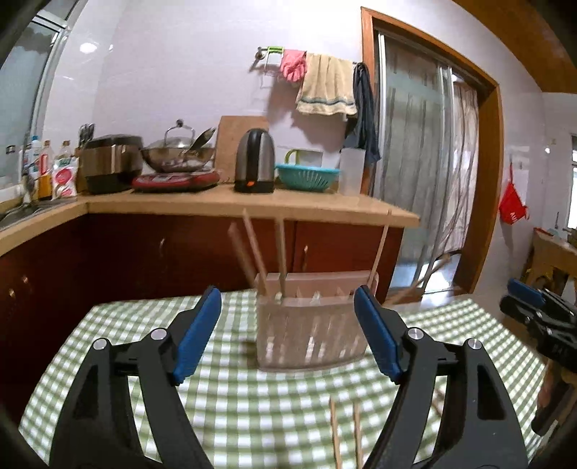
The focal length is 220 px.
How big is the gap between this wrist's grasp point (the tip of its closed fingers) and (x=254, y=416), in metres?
0.223

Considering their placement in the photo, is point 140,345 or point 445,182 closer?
point 140,345

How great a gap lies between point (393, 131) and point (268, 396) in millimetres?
1658

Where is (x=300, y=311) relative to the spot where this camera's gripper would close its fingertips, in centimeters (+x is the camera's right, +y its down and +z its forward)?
(1.6, 5.9, 12.2)

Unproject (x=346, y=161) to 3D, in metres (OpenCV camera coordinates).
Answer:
(0.259, -0.315, 0.930)

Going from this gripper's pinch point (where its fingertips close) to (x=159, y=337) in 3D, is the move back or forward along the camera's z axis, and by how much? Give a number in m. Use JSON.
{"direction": "back", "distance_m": 0.062}

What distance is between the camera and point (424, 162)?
142.6 cm

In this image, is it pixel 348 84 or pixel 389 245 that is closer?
pixel 389 245

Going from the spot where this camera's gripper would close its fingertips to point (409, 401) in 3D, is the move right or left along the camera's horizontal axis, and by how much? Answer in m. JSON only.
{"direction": "right", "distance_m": 0.036}

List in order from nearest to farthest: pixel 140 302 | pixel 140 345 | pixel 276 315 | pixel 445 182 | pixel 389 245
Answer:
pixel 140 345, pixel 276 315, pixel 140 302, pixel 389 245, pixel 445 182

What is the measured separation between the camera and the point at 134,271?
0.616m

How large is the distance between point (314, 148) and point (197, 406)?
114.1 centimetres

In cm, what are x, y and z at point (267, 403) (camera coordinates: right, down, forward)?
(-2.8, 23.2, 23.7)

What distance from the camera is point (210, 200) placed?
1.933 feet

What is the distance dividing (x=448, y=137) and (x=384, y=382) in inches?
67.61

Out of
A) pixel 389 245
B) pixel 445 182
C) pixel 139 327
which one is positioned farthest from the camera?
pixel 445 182

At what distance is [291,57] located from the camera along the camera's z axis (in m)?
0.836

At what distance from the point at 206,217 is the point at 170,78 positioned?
97.2 centimetres

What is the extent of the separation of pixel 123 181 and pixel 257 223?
1.953 feet

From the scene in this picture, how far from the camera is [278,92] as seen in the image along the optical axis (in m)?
0.992

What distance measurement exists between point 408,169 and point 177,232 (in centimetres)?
155.6

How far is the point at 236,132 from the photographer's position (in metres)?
1.001

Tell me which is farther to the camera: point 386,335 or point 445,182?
point 445,182

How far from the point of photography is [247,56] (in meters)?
0.905

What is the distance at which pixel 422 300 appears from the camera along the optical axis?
5.111 feet

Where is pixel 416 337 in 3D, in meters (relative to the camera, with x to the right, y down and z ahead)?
(0.051, 0.041, 0.070)

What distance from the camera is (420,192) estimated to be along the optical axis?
4.905ft
